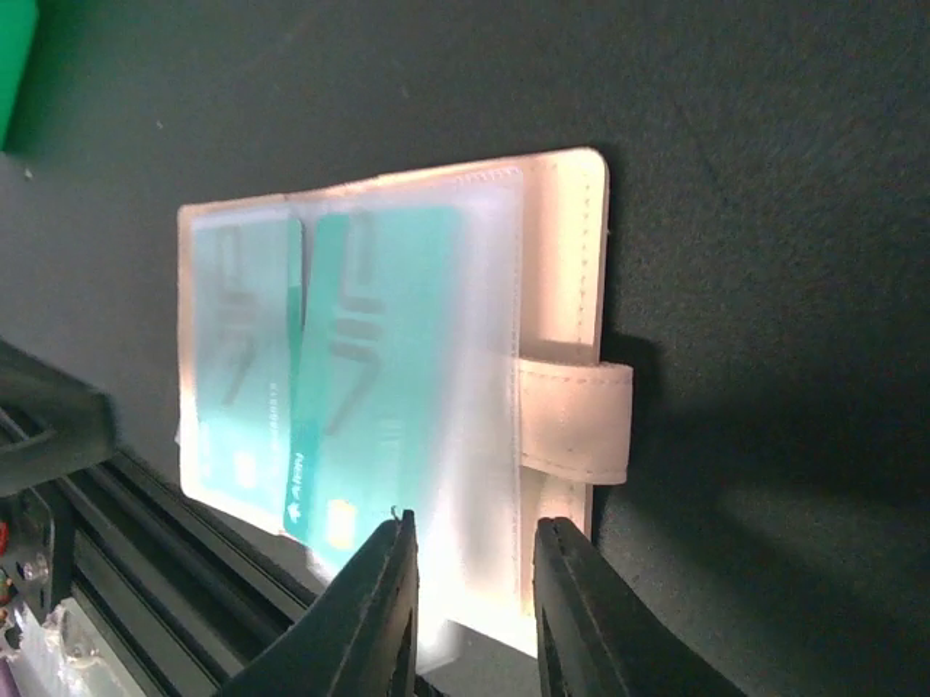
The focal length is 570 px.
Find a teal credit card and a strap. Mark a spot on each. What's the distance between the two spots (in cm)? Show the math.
Teal credit card: at (247, 253), depth ≈ 17.5 cm
Strap: at (576, 407), depth ≈ 10.7 cm
Difference across the image ≈ 9.6 cm
Depth difference = 17.5 - 10.7 = 6.8 cm
Straight-line distance = sqrt(difference across the image^2 + depth difference^2) = sqrt(9.6^2 + 6.8^2) = 11.8 cm
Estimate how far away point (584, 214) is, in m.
0.108
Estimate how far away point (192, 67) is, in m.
0.205
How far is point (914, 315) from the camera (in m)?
0.082
